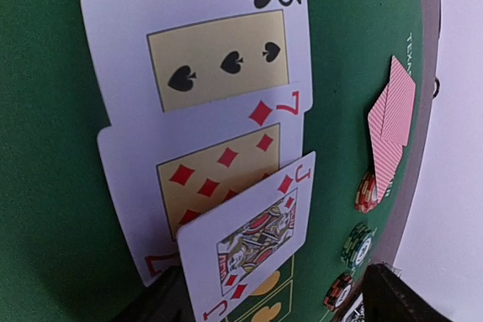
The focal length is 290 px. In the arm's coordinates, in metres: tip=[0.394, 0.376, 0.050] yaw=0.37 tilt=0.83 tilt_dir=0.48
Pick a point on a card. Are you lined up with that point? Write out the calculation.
Card: at (179, 40)
Going straight down, the gripper lands at: (225, 248)
Error right in the picture ≈ -0.009 m
Error up in the picture ≈ 0.082 m
Picture right, in the arm's axes = (cos(yaw), sin(yaw)) = (cos(0.37), sin(0.37)) = (0.932, 0.362)
Picture up, in the arm's axes = (-sin(yaw), cos(yaw)) = (-0.362, 0.932)
Move = error right × picture right + error up × picture up = -0.009 × (0.932, 0.362) + 0.082 × (-0.362, 0.932) = (-0.038, 0.073) m
New position = tip + move = (0.394, 0.376) + (-0.038, 0.073) = (0.356, 0.449) m
Length of the move = √((-0.038)² + 0.073²) = 0.082 m
Lined up (within 0.02 m)? 0.082 ≥ 0.02, so no
